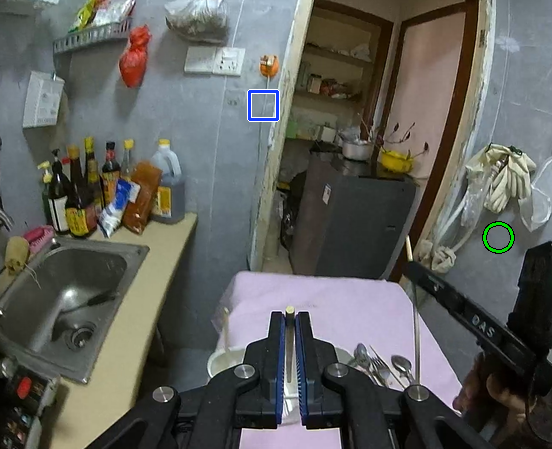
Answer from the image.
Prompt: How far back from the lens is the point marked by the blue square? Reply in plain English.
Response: 0.739 m.

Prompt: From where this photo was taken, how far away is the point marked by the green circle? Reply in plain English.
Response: 0.721 m, roughly.

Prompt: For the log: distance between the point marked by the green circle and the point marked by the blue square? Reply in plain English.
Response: Somewhere around 0.949 m.

